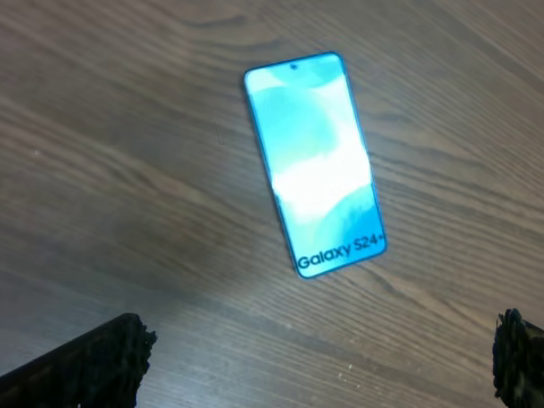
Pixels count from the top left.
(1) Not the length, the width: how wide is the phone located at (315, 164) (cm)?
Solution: 7.7 cm.
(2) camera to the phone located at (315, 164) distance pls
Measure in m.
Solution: 0.271 m.
